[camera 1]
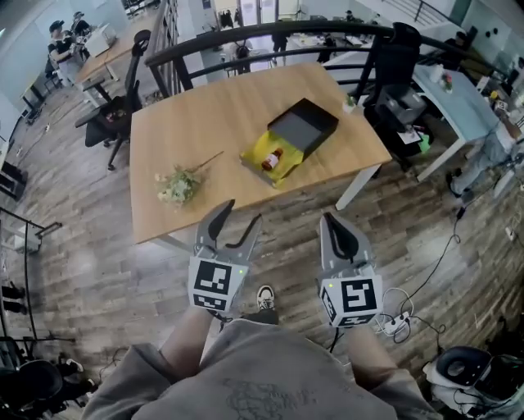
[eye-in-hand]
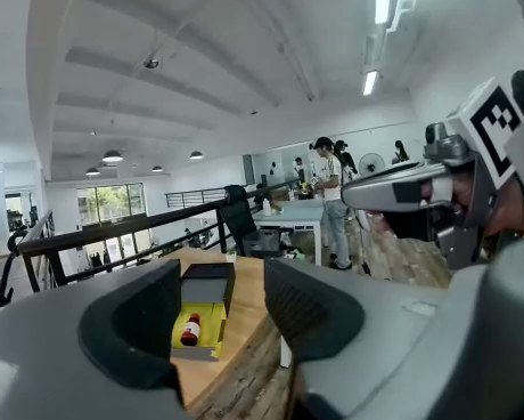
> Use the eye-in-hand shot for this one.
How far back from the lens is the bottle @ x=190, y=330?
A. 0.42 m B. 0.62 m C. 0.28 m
A
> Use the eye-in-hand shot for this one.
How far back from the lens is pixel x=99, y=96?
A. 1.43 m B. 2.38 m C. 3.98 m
B
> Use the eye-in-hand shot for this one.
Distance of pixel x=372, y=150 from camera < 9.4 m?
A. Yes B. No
A
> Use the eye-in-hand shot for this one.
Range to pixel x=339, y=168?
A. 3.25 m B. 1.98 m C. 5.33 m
B
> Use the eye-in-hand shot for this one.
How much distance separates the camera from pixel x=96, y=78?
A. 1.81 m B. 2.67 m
A
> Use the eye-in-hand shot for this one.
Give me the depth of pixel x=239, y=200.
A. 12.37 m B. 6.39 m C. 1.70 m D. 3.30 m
C
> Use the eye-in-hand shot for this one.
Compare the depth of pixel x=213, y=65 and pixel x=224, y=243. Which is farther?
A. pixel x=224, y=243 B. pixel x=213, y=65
B
